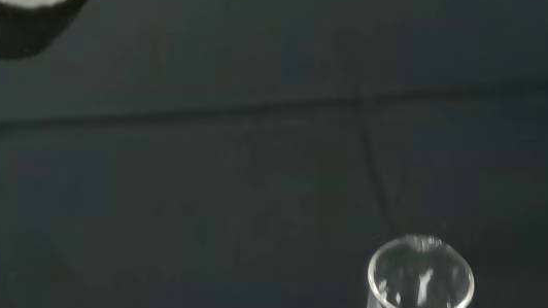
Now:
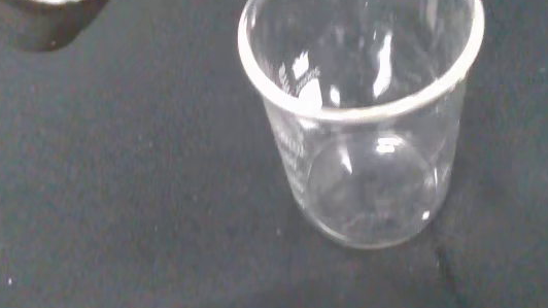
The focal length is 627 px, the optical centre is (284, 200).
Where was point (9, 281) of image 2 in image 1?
out of view
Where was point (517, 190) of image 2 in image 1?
out of view
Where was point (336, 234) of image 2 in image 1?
out of view
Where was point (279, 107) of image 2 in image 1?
out of view
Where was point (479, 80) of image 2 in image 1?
hidden
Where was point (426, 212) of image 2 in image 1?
out of view
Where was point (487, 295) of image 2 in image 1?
out of view
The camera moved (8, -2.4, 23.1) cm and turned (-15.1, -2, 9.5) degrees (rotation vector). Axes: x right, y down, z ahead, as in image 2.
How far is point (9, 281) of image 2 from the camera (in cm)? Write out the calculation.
Match in image 1: out of view, so can't triangulate
Depth by eye ≈ 26.4 cm
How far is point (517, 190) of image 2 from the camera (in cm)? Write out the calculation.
Match in image 1: out of view, so can't triangulate
Depth by eye ≈ 24.9 cm
